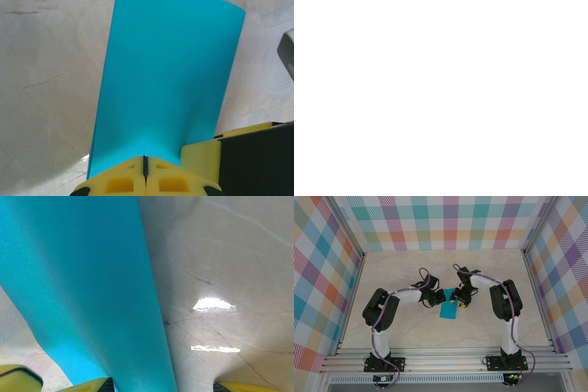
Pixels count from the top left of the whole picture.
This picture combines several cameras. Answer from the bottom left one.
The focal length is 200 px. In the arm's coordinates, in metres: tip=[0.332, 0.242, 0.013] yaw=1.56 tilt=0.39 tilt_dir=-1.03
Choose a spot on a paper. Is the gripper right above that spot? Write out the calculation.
Paper: pixel (78, 278)
Going straight down, the gripper lands at: (166, 387)
Gap right in the image ≈ -0.028 m
Gap up in the image ≈ 0.054 m
Image right, in the arm's axes = (cos(yaw), sin(yaw)) = (cos(1.56), sin(1.56)) = (0.011, 1.000)
Image up, in the arm's axes = (-sin(yaw), cos(yaw)) = (-1.000, 0.011)
Move = gap right × image right + gap up × image up = -0.028 × (0.011, 1.000) + 0.054 × (-1.000, 0.011) = (-0.054, -0.027) m
New position = tip + move = (0.332, 0.242) + (-0.054, -0.027) = (0.278, 0.215) m
Length of the move = √((-0.054)² + (-0.027)²) = 0.060 m
Lined up (within 0.02 m)? 0.060 ≥ 0.02, so no
